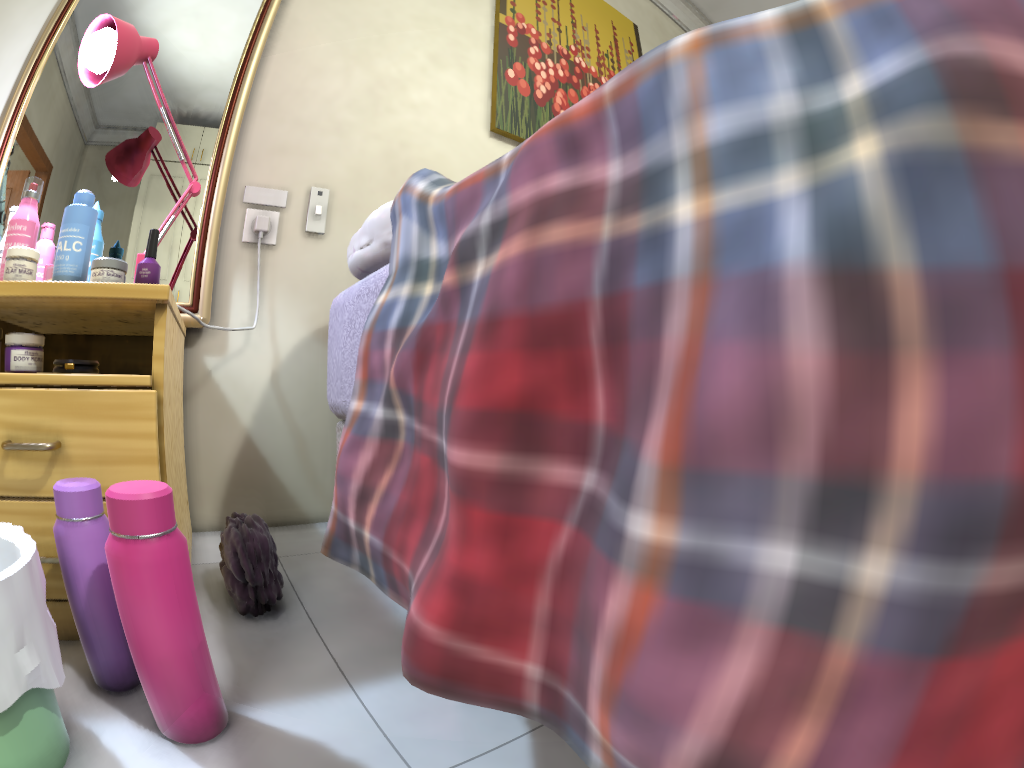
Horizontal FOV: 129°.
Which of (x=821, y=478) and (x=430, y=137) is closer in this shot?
(x=821, y=478)

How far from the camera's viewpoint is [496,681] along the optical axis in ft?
0.826

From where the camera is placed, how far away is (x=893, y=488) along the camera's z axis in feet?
0.332

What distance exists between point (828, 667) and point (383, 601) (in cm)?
65.4

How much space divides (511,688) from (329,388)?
2.436 ft

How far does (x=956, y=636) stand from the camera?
0.079m

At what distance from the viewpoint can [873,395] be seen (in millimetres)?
108

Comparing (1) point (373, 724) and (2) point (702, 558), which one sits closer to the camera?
(2) point (702, 558)

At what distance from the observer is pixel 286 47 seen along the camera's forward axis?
0.889 metres

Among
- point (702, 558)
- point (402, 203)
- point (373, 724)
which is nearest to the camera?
point (702, 558)

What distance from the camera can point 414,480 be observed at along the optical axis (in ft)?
1.326

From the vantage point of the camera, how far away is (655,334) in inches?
7.71

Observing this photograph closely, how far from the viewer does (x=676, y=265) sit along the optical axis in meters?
0.187

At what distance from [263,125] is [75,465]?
911 mm

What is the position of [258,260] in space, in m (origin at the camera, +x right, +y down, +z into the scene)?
(-0.569, -0.277, 0.891)

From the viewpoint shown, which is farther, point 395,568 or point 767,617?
point 395,568

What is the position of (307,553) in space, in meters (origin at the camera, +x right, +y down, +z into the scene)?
(-0.406, 0.337, 0.802)

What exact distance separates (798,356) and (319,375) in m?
1.042

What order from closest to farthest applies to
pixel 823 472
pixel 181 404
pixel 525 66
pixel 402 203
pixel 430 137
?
pixel 823 472
pixel 402 203
pixel 181 404
pixel 430 137
pixel 525 66

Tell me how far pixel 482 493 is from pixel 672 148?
223mm

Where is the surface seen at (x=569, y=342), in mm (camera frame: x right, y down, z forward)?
(33, -24, 258)

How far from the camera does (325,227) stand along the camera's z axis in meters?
1.010

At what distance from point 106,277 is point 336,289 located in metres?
0.656
